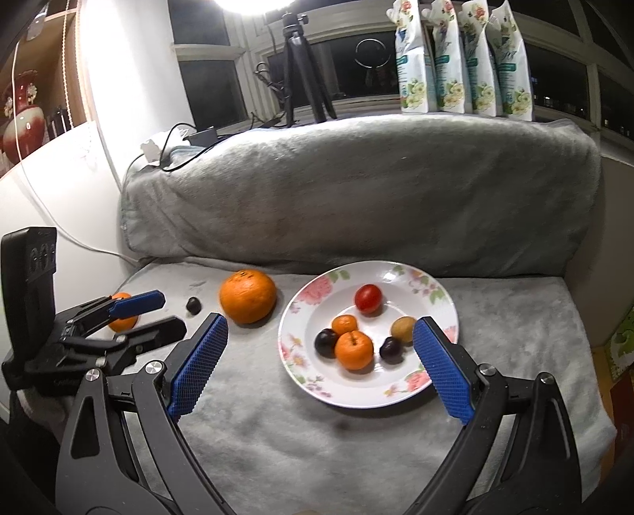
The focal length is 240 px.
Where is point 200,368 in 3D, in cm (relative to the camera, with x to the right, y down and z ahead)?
(-4.7, 4.7, 8.1)

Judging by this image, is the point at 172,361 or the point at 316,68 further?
the point at 316,68

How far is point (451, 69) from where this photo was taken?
265 millimetres

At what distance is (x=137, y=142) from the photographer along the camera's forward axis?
444 millimetres

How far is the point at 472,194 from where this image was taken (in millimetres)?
217

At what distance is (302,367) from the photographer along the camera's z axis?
0.678 feet

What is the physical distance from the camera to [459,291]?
10.14 inches

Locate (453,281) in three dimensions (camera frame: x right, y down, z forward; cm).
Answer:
(17.1, 4.0, 27.3)

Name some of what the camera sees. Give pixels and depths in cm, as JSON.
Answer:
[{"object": "plate", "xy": [448, 313], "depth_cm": 21.0}, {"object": "tomato", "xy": [369, 298], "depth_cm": 25.4}, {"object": "kiwi-like fruit", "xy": [403, 329], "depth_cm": 21.4}, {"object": "grey blanket", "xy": [357, 436], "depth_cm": 15.9}]

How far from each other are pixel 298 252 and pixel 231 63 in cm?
99.9

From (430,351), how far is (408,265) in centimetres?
19.1

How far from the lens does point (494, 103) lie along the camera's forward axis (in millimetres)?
262

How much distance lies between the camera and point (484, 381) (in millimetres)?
60

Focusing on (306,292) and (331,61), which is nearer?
(306,292)

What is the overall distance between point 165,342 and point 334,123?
25.9 centimetres

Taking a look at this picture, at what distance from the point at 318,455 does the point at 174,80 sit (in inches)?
34.15

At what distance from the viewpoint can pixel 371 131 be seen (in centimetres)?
22.0

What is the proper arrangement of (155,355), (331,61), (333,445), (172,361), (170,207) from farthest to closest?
1. (331,61)
2. (170,207)
3. (155,355)
4. (333,445)
5. (172,361)
